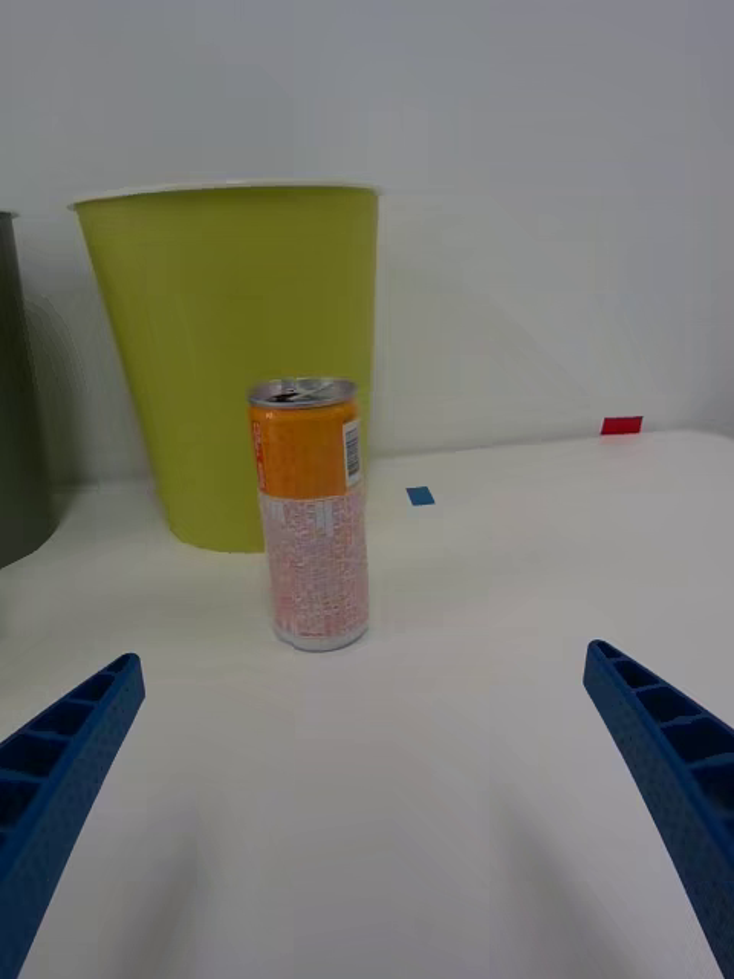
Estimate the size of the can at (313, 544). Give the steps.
Real size ~ 13.9 cm
Edges: (302, 379), (321, 650)
Apparent size = sqrt((321 - 302)**2 + (650 - 379)**2) = 272 px
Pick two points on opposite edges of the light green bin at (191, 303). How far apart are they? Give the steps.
Real size ~ 22.7 cm
Edges: (226, 185), (226, 549)
Apparent size = 549 - 185 = 364 px
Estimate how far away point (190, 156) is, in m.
0.461
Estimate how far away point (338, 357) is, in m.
0.382
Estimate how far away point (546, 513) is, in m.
0.456
